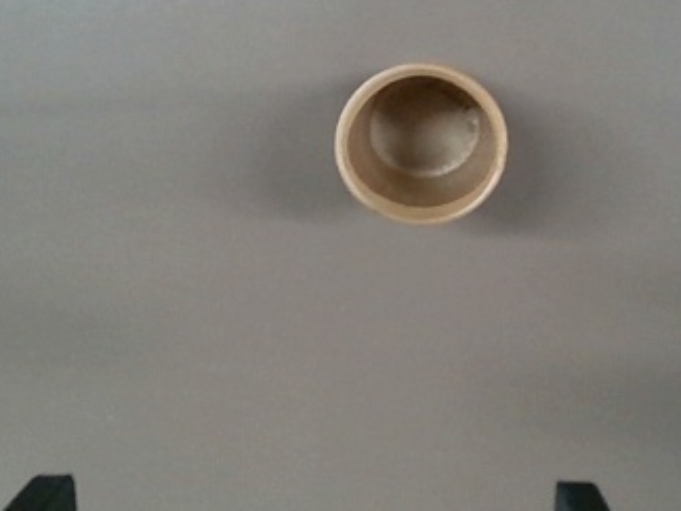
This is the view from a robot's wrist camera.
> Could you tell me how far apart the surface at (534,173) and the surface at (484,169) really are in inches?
4.2
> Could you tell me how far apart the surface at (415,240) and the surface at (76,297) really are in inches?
9.4
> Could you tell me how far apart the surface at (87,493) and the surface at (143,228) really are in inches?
8.1
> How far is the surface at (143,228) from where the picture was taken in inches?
21.9
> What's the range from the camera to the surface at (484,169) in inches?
16.5
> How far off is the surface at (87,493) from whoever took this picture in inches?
24.1
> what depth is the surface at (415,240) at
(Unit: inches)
21.0
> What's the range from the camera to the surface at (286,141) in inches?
20.8
